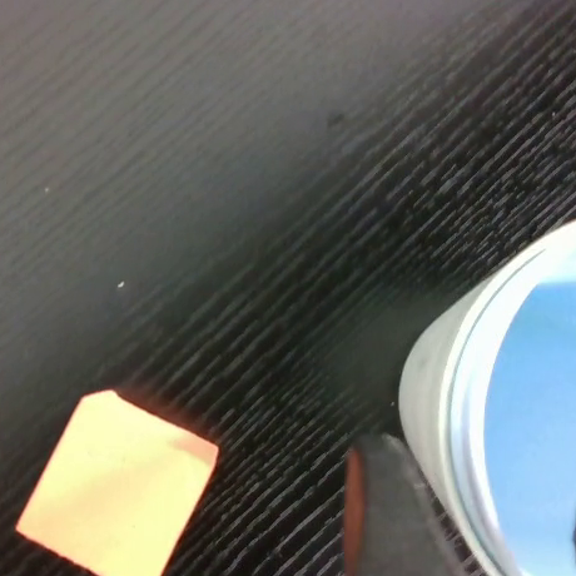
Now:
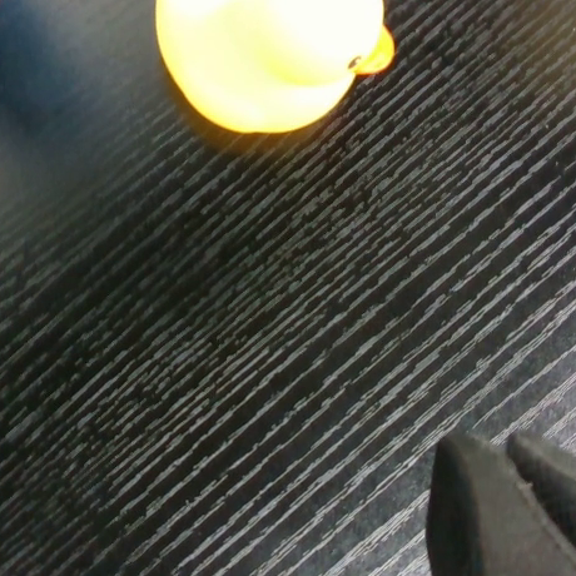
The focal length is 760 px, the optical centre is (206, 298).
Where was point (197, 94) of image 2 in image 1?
out of view
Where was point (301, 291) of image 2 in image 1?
out of view
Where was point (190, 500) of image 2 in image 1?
out of view
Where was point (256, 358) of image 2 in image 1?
out of view
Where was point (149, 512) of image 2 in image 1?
out of view
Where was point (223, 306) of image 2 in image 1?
out of view
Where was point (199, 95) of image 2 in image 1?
out of view
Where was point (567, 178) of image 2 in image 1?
out of view
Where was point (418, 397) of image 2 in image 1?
out of view
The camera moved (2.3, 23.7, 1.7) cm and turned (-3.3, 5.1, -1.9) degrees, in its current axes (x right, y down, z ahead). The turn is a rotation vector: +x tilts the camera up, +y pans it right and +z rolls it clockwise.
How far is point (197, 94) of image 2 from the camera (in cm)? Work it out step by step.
Same point in image 1: out of view, so can't triangulate
Depth by eye ~ 18.2 cm
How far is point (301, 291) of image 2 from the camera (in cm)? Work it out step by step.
Same point in image 1: out of view, so can't triangulate
Depth by eye ~ 19.1 cm
